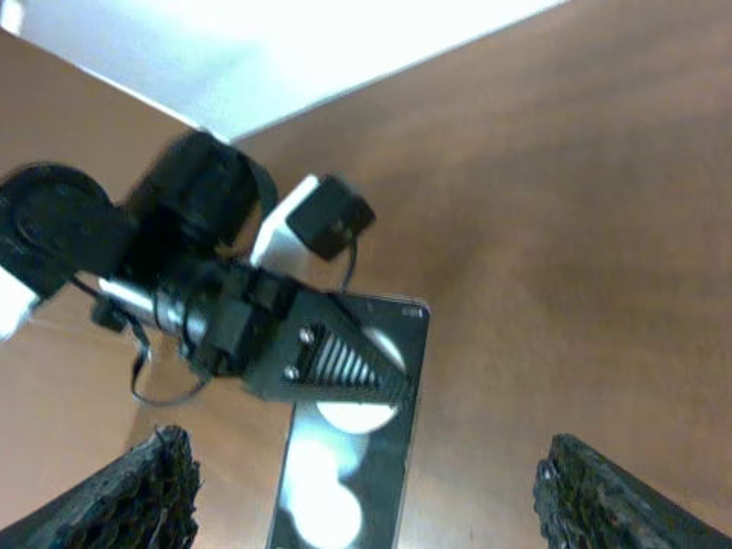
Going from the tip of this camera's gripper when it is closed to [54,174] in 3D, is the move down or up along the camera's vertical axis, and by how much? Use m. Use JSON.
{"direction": "up", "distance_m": 0.088}

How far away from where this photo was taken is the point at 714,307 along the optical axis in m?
0.273

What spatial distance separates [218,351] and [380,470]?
0.104 metres

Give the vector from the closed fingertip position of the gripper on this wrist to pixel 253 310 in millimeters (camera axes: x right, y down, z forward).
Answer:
(-58, -16, 157)

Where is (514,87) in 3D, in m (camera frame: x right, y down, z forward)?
(0.135, -0.169, 0.444)

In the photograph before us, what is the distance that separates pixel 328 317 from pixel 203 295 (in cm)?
7.6

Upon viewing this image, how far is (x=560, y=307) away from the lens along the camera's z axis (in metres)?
0.341

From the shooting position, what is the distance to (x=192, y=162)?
318mm

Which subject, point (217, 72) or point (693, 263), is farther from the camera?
point (217, 72)

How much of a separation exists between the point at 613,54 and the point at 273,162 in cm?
52.4

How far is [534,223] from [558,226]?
0.85 inches

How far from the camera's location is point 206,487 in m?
0.606

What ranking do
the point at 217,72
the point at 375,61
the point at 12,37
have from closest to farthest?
the point at 375,61
the point at 217,72
the point at 12,37

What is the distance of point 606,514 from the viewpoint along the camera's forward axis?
7.0 cm

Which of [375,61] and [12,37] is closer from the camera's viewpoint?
[375,61]

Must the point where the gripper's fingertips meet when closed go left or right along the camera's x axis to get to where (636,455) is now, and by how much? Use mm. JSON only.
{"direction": "right", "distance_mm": 153}

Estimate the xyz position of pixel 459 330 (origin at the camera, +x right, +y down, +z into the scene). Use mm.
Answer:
(76, 45, 399)

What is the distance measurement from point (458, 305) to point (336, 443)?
0.596 ft

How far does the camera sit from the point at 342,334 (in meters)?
0.262

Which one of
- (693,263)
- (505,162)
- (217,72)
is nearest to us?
(693,263)

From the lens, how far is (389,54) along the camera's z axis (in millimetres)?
572

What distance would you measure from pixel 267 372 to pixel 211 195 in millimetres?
128

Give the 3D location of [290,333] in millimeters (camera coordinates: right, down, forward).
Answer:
(-40, 31, 263)

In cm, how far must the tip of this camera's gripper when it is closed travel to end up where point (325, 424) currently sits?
18.3

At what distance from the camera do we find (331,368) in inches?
10.26

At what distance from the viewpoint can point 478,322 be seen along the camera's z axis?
389 millimetres

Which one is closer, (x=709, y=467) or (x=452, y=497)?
(x=709, y=467)
